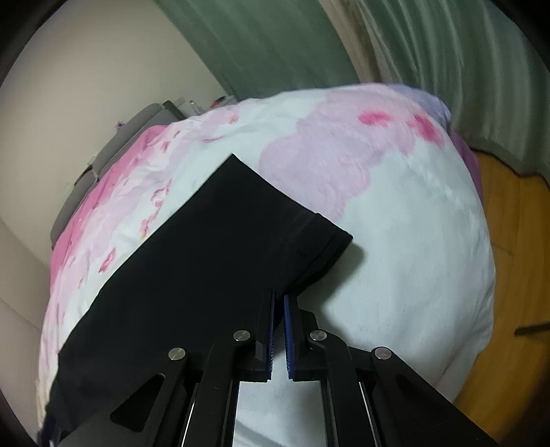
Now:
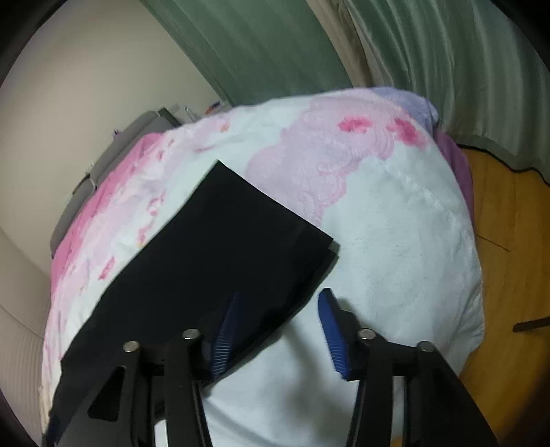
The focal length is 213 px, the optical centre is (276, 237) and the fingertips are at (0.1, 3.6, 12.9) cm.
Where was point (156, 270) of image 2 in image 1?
[161, 263]
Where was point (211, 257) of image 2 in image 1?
[223, 250]
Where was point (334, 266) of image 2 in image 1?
[360, 261]
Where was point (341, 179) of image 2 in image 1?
[365, 171]
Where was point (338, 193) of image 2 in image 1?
[362, 185]
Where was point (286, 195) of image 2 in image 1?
[304, 187]
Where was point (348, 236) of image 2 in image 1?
[374, 230]
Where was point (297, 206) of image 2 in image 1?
[317, 198]
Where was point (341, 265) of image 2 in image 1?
[367, 260]
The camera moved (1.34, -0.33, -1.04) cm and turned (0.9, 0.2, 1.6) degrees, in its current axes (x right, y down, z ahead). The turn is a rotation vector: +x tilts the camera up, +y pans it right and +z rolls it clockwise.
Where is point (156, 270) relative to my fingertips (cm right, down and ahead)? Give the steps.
Match in image 1: (161, 263)
Lens distortion: too large to triangulate
Depth by eye ≈ 21.0 cm
Right of the camera ≈ -13.5 cm
Down from the camera ≈ 3.7 cm
From the fingertips = (right, down, depth) − fingertips = (-13.5, 3.7, 21.0) − (0.1, 3.6, 12.9) = (-13.6, 0.1, 8.1) cm
Between the fingers? no
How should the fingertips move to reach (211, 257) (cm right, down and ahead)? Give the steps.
Match in image 1: (223, 250)
Lens distortion: small
With the camera's turn undone = (223, 250) rotated by (-0.9, -0.2, -1.6) degrees = (223, 255)
Disparity in x = 223 − 211 = 12 px
Pixels from centre = 223 − 276 = -53 px
Depth = (focal length × move right − pixels from centre × move ahead) ÷ disparity = (213 × 1.34 − (-53) × (-1.04)) ÷ 12 = (285.42 − 55.12) ÷ 12 = 230.3 ÷ 12 = 19.2 cm
Right of the camera ≈ -6.1 cm
Down from the camera ≈ 1.9 cm
From the fingertips = (right, down, depth) − fingertips = (-6.1, 1.9, 19.2) − (0.1, 3.6, 12.9) = (-6.2, -1.7, 6.3) cm
Between the fingers? no
